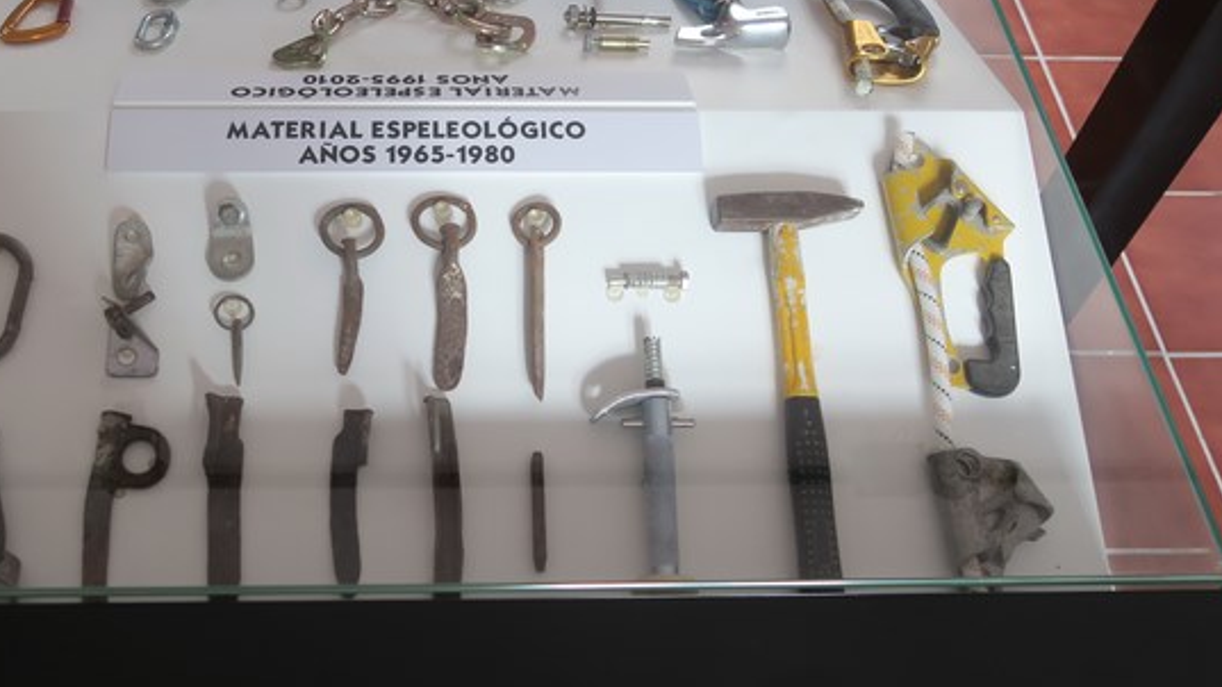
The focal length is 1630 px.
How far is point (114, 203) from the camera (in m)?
1.21
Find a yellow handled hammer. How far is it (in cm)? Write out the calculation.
Pixel: (795, 356)
Opposite edges: (777, 192), (822, 574)
Apparent span = √((822 - 777)² + (574 - 192)²) = 385 px
Real span ≈ 26.8 cm
Distance = focal length × real span / apparent span = 1630 × 26.8 / 385 = 113.5 cm
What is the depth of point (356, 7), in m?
1.38
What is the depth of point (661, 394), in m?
1.09
